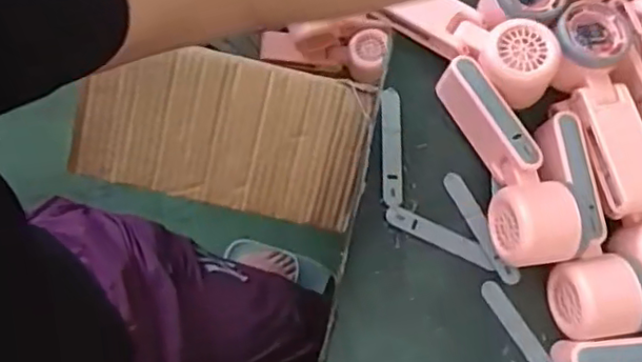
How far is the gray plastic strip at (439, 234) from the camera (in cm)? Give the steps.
Edge pixels: (385, 211), (489, 260)
Actual span ~ 8.9 cm
Span in the image = sqrt((489 - 385)**2 + (260 - 211)**2) = 115 px
Focal length ~ 630 px
Depth = focal length * actual span / span in the image = 630 * 8.9 / 115 = 48.8 cm
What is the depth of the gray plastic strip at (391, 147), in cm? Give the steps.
Edge pixels: (390, 88), (393, 207)
Actual span ~ 9.5 cm
Span in the image = sqrt((393 - 390)**2 + (207 - 88)**2) = 119 px
Depth = focal length * actual span / span in the image = 630 * 9.5 / 119 = 50.3 cm
